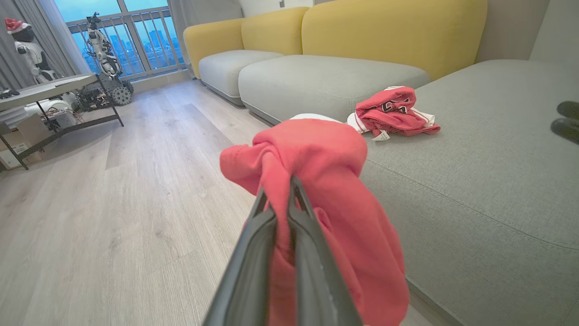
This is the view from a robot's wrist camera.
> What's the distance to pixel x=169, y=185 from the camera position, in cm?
about 108 cm
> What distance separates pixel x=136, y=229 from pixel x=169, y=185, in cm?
about 27 cm
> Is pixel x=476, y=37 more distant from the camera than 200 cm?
no
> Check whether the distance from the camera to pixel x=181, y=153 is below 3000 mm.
yes
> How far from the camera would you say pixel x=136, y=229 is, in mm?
about 853 mm
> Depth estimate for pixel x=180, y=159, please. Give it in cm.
about 128 cm
